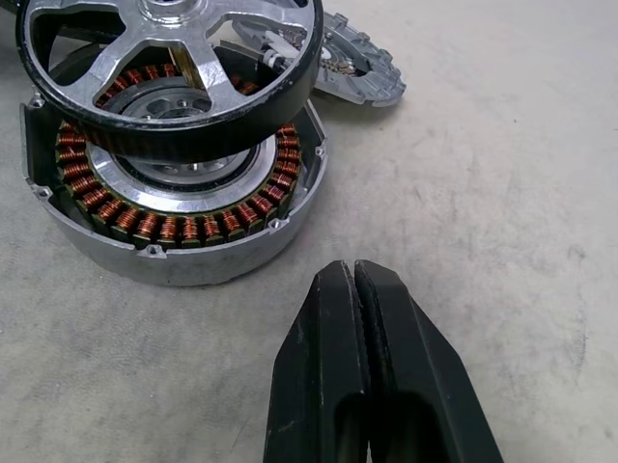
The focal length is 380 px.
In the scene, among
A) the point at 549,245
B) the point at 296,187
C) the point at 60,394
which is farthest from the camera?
the point at 549,245

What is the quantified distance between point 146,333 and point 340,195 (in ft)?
0.278

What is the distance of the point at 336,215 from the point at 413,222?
3.2 cm

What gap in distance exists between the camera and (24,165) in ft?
0.322

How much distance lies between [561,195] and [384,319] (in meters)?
0.160

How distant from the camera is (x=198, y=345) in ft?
0.363

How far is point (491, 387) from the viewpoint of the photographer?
0.125 m

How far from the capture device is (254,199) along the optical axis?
0.116 m

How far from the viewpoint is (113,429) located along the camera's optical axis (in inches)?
3.79

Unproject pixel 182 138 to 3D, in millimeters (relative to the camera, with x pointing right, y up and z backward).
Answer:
(-24, 19, -75)

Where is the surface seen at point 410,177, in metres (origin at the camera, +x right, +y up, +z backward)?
(0.046, 0.024, -0.165)

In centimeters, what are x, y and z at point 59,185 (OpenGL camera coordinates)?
(-7.0, 1.4, -10.9)

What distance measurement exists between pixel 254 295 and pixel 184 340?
2.5 cm

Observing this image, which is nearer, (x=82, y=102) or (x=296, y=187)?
(x=82, y=102)

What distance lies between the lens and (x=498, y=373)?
128 mm

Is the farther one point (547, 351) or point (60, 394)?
point (547, 351)

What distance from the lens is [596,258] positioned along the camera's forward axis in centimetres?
16.5

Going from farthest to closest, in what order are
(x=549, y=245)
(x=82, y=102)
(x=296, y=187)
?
1. (x=549, y=245)
2. (x=296, y=187)
3. (x=82, y=102)

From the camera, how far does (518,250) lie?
157 millimetres

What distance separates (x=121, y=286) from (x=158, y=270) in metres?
0.020

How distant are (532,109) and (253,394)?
0.692 feet

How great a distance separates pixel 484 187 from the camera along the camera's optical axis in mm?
172

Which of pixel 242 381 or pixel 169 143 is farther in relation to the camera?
pixel 242 381
